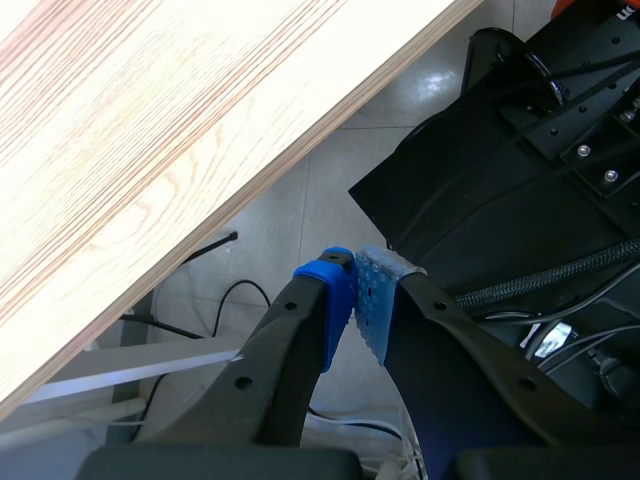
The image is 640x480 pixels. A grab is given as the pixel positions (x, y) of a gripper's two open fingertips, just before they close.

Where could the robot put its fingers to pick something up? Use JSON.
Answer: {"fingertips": [[488, 93], [529, 31]]}

